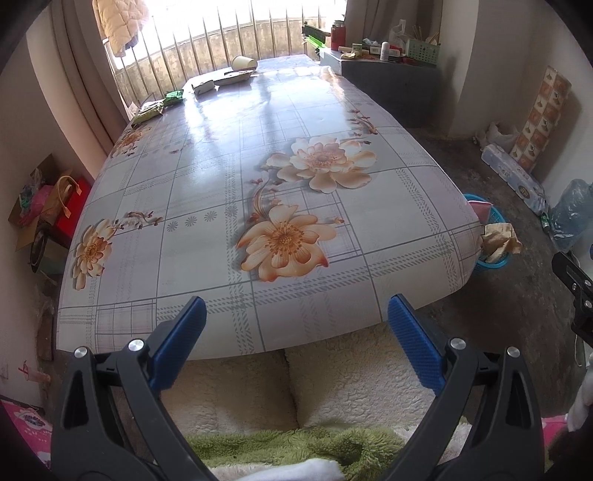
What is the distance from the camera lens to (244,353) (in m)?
0.163

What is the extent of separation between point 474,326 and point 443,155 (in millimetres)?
872

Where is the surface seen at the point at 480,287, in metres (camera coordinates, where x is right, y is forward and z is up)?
(0.651, 0.608, -0.182)

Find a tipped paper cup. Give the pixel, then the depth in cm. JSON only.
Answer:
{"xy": [244, 63], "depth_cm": 63.1}

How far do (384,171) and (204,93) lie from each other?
1.618ft

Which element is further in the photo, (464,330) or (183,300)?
(464,330)

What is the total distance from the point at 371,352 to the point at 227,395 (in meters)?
0.138

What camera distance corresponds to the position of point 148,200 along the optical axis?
261 mm

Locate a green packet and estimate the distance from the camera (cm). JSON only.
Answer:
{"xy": [174, 97], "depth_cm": 44.4}

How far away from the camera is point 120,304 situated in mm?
182

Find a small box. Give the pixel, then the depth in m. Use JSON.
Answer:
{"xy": [203, 86], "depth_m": 0.453}

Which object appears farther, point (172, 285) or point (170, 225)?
point (170, 225)

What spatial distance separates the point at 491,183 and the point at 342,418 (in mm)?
1299

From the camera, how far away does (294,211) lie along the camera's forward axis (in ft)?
0.751

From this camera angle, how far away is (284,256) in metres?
0.203

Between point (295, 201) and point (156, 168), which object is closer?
point (295, 201)

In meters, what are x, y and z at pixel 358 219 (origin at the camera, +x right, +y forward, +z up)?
(0.059, 0.218, 0.017)

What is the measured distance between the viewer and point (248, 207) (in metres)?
0.237

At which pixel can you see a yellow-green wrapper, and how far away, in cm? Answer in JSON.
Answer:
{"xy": [149, 112], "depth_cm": 41.9}

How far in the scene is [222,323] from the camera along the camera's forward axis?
0.173 metres

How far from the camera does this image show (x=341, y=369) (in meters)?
0.175

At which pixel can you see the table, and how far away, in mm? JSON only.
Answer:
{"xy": [230, 178], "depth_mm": 265}
